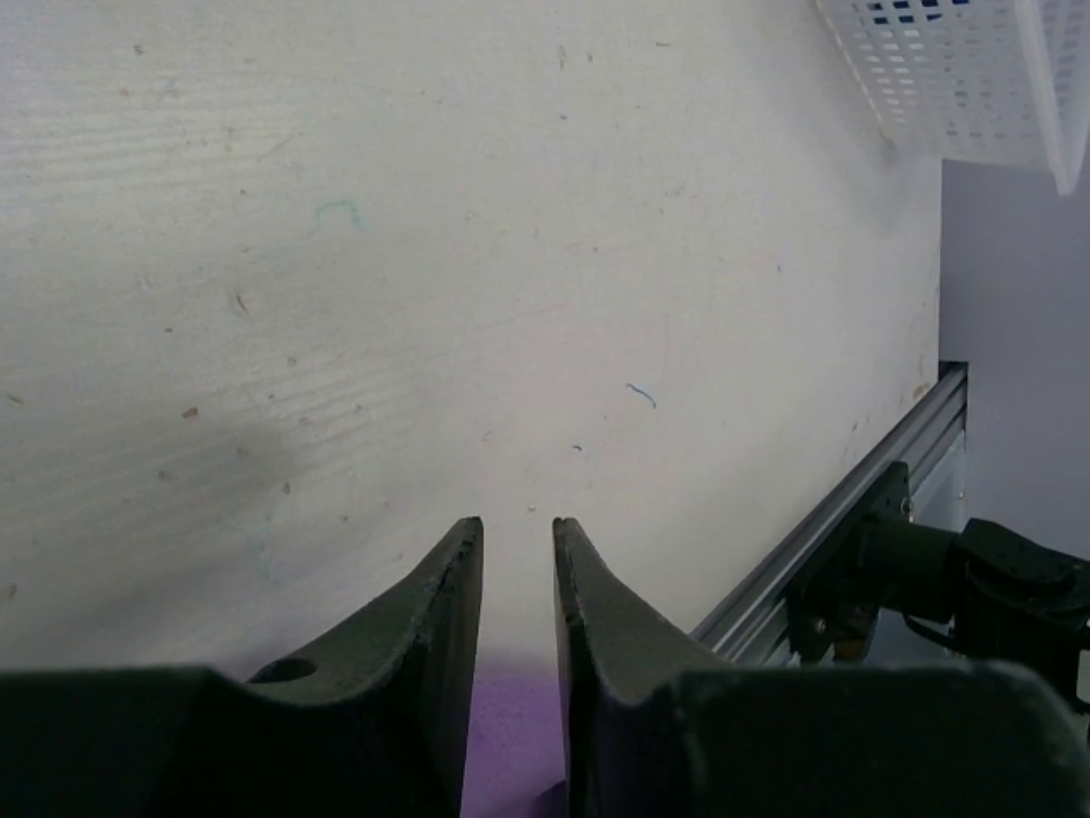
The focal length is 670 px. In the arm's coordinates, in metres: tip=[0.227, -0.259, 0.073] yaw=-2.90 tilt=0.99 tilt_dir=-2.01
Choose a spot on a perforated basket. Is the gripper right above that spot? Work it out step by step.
Perforated basket: pixel (975, 80)
Spot straight below the gripper: (367, 475)
Gap right in the picture ≈ 0.320 m
Gap up in the picture ≈ 0.175 m
Picture right, in the arm's axes = (cos(yaw), sin(yaw)) = (cos(-2.90), sin(-2.90)) = (-0.971, -0.239)
Picture up, in the arm's axes = (-sin(yaw), cos(yaw)) = (0.239, -0.971)
Move = gap right × picture right + gap up × picture up = 0.320 × (-0.971, -0.239) + 0.175 × (0.239, -0.971) = (-0.269, -0.246) m
Target = tip + move = (0.227, -0.259) + (-0.269, -0.246) = (-0.042, -0.505) m
Distance to move = √((-0.269)² + (-0.246)²) = 0.365 m
Lined up (within 0.02 m)? 0.365 ≥ 0.02, so no
